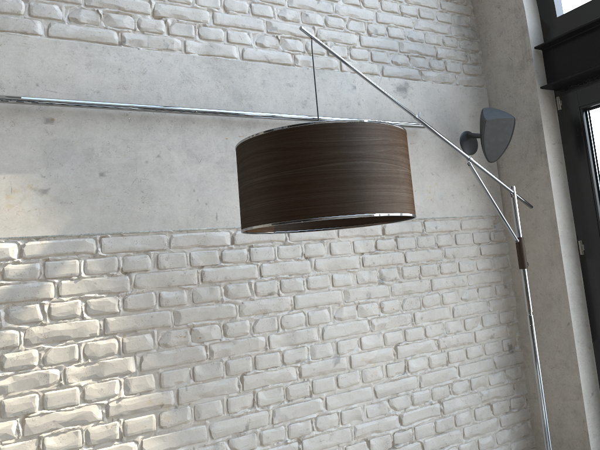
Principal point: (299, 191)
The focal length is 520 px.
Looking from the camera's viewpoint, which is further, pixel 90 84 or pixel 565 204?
pixel 565 204

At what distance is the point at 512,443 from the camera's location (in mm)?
2844

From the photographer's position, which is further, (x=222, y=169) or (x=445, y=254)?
(x=445, y=254)

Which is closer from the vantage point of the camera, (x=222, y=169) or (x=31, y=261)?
(x=31, y=261)

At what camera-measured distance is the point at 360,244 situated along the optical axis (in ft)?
8.45

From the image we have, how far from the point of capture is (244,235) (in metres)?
2.29

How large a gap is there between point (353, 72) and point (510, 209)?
124cm

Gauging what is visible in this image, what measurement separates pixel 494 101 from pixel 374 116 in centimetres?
89

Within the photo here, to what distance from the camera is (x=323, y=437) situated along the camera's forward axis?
232cm

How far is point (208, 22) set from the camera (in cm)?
238

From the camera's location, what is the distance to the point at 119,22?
7.14ft

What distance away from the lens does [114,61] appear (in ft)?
7.04

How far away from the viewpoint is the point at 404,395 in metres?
2.56

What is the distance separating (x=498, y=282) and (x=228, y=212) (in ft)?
5.53

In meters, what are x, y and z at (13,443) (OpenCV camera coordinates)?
(-0.99, 0.87, 1.79)

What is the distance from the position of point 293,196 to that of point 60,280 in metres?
1.06

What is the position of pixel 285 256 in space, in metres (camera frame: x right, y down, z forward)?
(-0.07, 0.30, 2.37)

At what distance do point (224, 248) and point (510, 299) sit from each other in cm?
176

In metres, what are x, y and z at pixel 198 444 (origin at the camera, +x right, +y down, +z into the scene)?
(-0.41, 1.01, 2.07)

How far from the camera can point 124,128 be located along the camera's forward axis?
6.96ft

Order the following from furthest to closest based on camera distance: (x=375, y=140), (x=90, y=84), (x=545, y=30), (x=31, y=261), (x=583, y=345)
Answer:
(x=545, y=30) → (x=583, y=345) → (x=90, y=84) → (x=31, y=261) → (x=375, y=140)

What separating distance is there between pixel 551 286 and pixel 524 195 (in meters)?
0.52

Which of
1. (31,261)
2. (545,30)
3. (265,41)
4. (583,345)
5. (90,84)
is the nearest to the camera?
(31,261)
